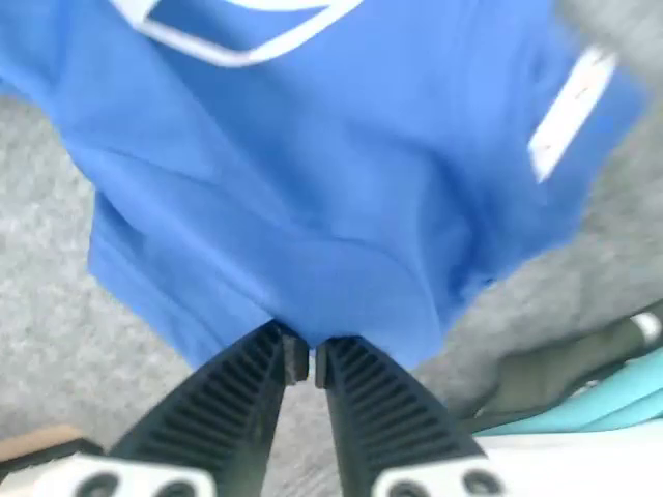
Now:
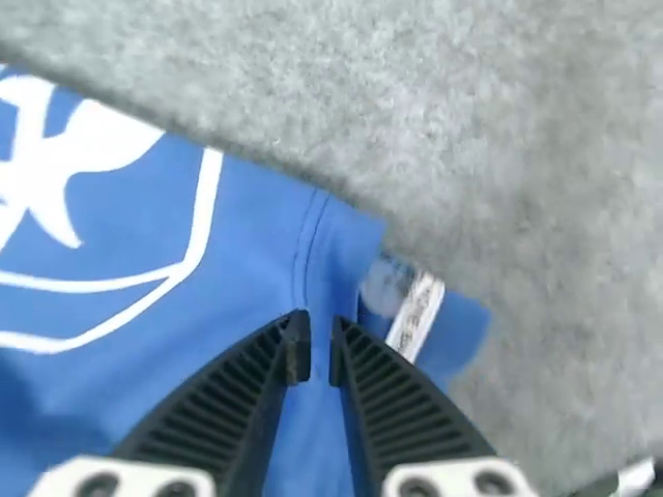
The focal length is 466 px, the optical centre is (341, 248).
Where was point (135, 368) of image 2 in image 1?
[315, 88]
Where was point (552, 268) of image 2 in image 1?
out of view
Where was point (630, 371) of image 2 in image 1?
out of view
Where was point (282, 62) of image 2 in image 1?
out of view
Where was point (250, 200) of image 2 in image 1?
out of view
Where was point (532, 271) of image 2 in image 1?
out of view
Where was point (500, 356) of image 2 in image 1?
[647, 143]
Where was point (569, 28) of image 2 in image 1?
out of view
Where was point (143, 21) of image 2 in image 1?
out of view
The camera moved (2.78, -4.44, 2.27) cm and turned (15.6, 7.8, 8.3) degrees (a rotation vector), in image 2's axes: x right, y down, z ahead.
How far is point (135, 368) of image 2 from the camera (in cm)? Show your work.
Same point in image 1: (315, 88)
Lens distortion: small
With the camera's turn undone = (315, 88) rotated by (-15.6, -7.8, -8.3) degrees = (240, 228)
Parallax in y = 228 - 368 = -140 px
Pixels from centre = 228 - 248 = -20 px
Depth = (focal length × move down - pixels from centre × move ahead) / parallax = (466 × (-4.44) - (-20) × 2.27) / (-140) = (-2069.04 - (-45.4)) / (-140) = -2023.64 / (-140) = 14.5 cm
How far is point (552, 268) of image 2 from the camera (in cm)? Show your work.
Same point in image 1: out of view, so can't triangulate
Depth by eye ≈ 17.4 cm
